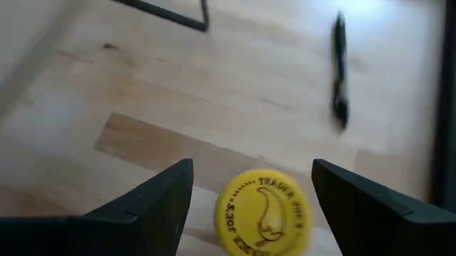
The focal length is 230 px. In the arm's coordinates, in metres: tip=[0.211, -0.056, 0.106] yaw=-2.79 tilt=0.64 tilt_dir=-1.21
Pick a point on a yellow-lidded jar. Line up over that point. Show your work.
Yellow-lidded jar: at (263, 217)
Spot straight below the gripper: (253, 170)
Error right in the picture ≈ 0.004 m
Error up in the picture ≈ -0.023 m
Picture right, in the arm's axes = (cos(yaw), sin(yaw)) = (cos(-2.79), sin(-2.79)) = (-0.939, -0.344)
Picture up, in the arm's axes = (-sin(yaw), cos(yaw)) = (0.344, -0.939)
Move = error right * picture right + error up * picture up = 0.004 * (-0.939, -0.344) + (-0.023) * (0.344, -0.939) = (-0.012, 0.020) m
New position = tip + move = (0.211, -0.056) + (-0.012, 0.020) = (0.199, -0.036) m
Length of the move = sqrt((-0.012)^2 + 0.020^2) = 0.023 m
Already lined up (within 0.02 m)? 0.023 >= 0.02, so no
